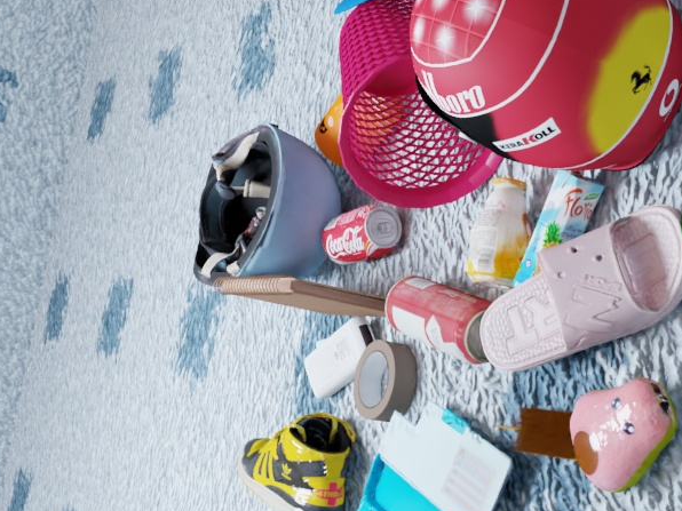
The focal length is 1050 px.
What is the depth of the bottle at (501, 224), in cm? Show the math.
Edge pixels: (520, 180), (480, 284)
Real size ≈ 11.2 cm
Size in pixels = √((520 - 480)² + (284 - 180)²) = 111 px
Distance = focal length × real size / size in pixels = 1050 × 11.2 / 111 = 105.9 cm
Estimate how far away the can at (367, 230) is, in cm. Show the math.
Edge pixels: (322, 242), (402, 224)
Real size ≈ 10.2 cm
Size in pixels = √((402 - 322)² + (242 - 224)²) = 82 px
Distance = focal length × real size / size in pixels = 1050 × 10.2 / 82 = 130.6 cm
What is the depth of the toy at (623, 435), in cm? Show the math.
Edge pixels: (623, 383), (623, 491)
Real size ≈ 8.9 cm
Size in pixels = 491 - 383 = 108 px
Distance = focal length × real size / size in pixels = 1050 × 8.9 / 108 = 86.5 cm
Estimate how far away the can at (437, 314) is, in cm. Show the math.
Edge pixels: (385, 314), (478, 348)
Real size ≈ 10.4 cm
Size in pixels = √((478 - 385)² + (348 - 314)²) = 99 px
Distance = focal length × real size / size in pixels = 1050 × 10.4 / 99 = 110.3 cm
